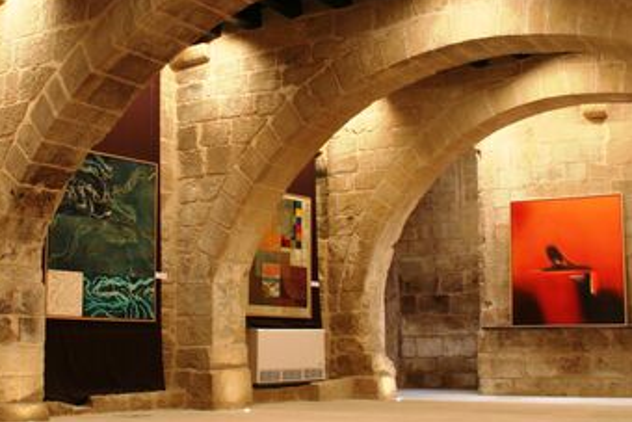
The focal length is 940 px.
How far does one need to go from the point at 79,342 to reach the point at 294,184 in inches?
116

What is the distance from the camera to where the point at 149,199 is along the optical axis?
26.5ft

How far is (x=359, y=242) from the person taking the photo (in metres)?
9.45

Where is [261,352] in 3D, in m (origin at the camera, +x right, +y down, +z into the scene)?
(-0.49, 1.27, 8.47)

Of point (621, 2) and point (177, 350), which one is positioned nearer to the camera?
point (621, 2)

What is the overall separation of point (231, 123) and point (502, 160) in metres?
4.22

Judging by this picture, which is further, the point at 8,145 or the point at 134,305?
the point at 134,305

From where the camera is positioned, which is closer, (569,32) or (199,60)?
(569,32)

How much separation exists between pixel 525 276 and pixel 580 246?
0.72 m

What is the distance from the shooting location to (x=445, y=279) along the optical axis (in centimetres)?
1267

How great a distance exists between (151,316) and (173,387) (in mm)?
620

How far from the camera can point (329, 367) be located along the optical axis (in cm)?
963

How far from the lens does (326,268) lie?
9.70 m

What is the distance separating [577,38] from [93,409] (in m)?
4.56

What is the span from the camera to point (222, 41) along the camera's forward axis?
8.30m

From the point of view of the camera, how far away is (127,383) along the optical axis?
24.9 feet

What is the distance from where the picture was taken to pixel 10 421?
6.35 meters

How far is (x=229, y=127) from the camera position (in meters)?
8.07

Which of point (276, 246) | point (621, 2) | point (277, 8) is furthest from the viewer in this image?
point (276, 246)

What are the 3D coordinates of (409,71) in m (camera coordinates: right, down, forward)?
(0.75, -1.12, 7.45)

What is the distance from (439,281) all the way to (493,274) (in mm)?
1718

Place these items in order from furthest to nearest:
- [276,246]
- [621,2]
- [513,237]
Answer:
[513,237] > [276,246] > [621,2]

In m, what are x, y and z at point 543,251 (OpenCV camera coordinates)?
(2.58, 0.46, 10.66)
